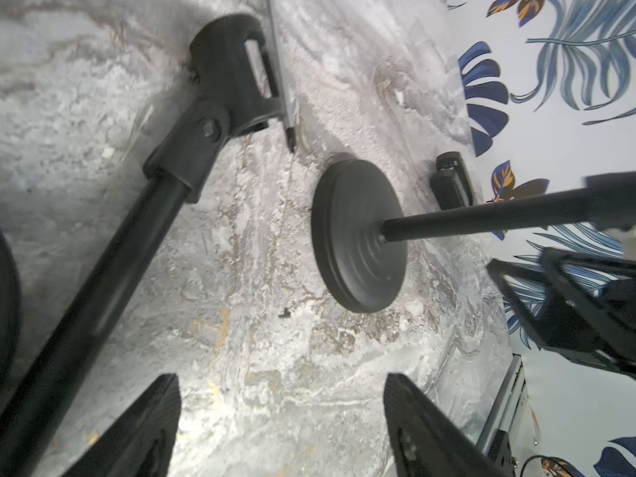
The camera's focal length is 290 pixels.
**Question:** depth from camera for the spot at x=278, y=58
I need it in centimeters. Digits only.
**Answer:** 18.4

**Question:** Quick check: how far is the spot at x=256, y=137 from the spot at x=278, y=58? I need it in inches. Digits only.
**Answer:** 2.2

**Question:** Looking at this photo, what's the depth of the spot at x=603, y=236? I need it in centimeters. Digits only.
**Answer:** 52.6

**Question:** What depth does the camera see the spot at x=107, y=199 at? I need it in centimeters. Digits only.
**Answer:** 10.9

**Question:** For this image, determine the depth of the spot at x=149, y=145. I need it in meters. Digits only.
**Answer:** 0.123

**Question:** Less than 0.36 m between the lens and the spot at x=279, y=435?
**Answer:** yes

